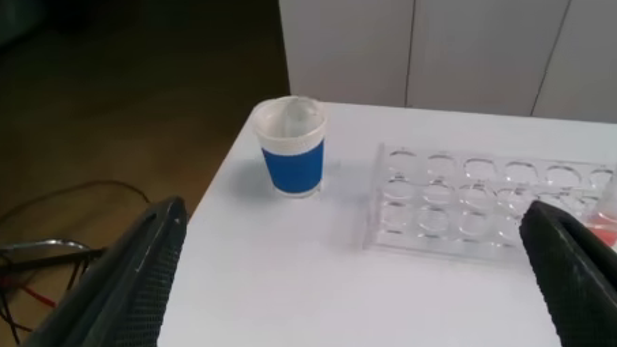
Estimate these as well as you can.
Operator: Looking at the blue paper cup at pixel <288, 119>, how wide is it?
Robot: 6cm
